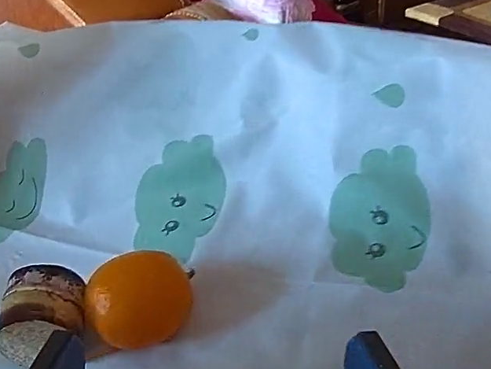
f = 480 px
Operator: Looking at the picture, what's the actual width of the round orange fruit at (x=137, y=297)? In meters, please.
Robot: 0.039 m
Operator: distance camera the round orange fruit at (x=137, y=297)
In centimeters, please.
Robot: 16.4 cm
